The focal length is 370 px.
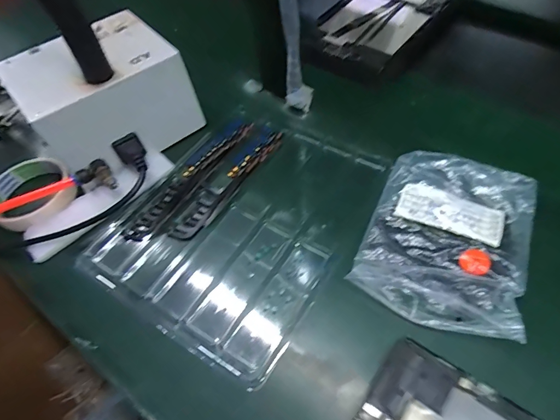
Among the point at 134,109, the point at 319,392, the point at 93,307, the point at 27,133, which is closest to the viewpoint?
the point at 319,392

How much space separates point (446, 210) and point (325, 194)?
4.80 inches

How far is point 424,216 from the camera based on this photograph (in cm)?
34.9

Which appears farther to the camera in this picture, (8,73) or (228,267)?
(8,73)

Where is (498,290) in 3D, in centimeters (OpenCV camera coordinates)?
(18.6, 6.8, 29.9)

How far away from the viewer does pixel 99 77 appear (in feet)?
1.222

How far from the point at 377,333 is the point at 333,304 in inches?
1.80

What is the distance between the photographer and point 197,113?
45.9 centimetres

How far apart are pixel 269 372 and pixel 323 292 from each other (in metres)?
0.082

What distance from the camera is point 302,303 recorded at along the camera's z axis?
33.6cm

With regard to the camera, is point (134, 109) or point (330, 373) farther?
point (134, 109)

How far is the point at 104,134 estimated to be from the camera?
404 mm

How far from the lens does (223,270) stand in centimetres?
36.2

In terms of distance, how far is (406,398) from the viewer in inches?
9.57

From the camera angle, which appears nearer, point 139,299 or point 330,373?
point 330,373

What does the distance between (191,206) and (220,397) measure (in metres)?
0.191

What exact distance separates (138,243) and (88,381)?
0.587 metres

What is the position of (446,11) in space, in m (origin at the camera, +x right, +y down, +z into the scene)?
(0.245, -0.292, 0.525)

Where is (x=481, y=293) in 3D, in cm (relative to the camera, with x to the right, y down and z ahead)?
(17.0, 7.1, 29.8)

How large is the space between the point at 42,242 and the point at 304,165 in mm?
276

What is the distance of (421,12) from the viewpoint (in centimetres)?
53.3

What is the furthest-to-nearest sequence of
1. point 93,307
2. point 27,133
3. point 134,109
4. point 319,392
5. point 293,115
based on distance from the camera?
point 27,133 > point 293,115 > point 134,109 > point 93,307 > point 319,392

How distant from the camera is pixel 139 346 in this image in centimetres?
32.4
